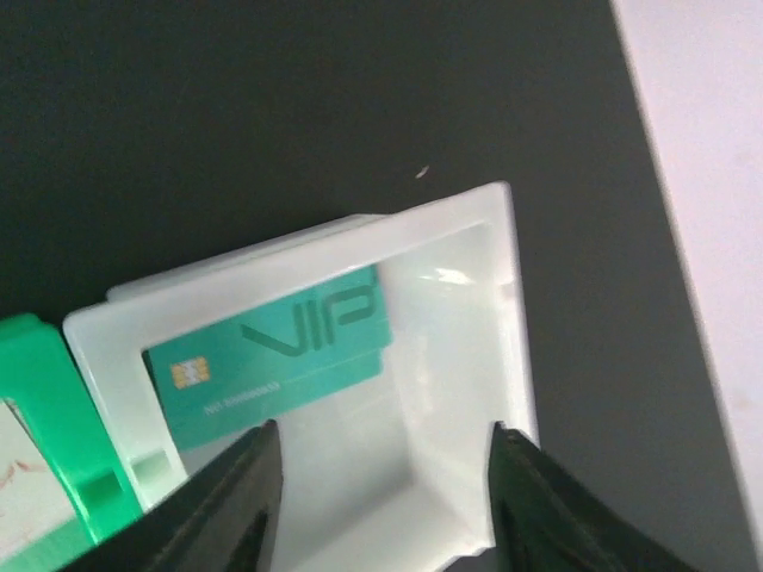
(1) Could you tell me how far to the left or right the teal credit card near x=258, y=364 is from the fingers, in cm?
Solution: 4.8 to the left
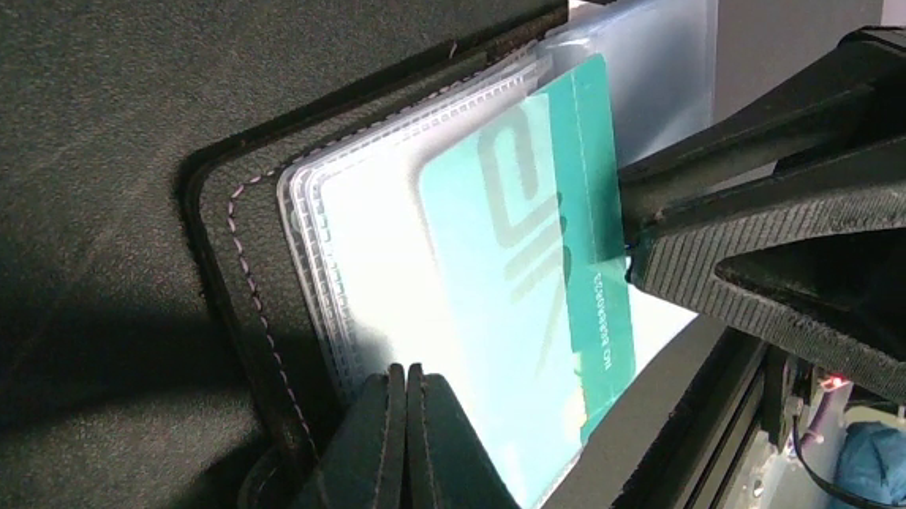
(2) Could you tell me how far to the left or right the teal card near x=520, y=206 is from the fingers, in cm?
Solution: 2.0 to the right
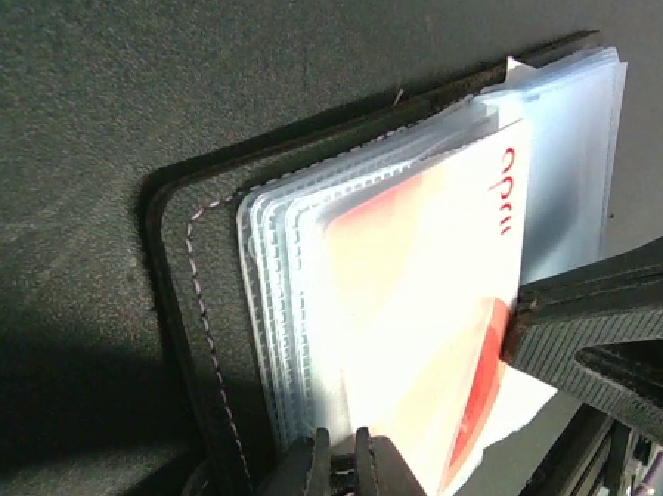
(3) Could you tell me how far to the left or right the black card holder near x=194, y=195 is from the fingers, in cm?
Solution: 1.9 to the left
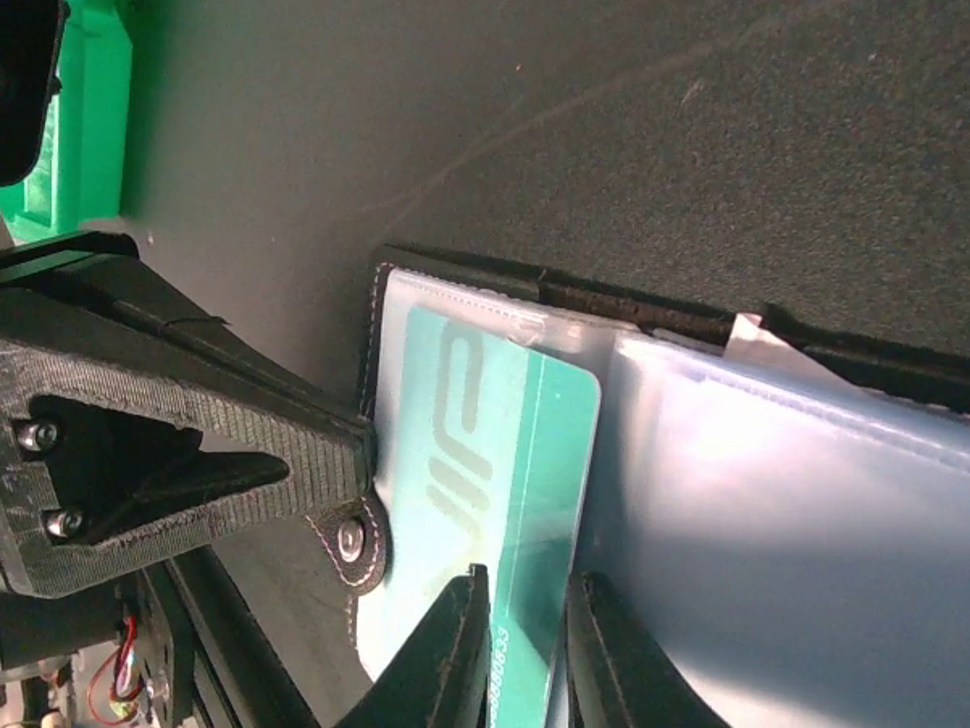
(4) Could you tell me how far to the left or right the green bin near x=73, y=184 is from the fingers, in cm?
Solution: 22.9 to the left
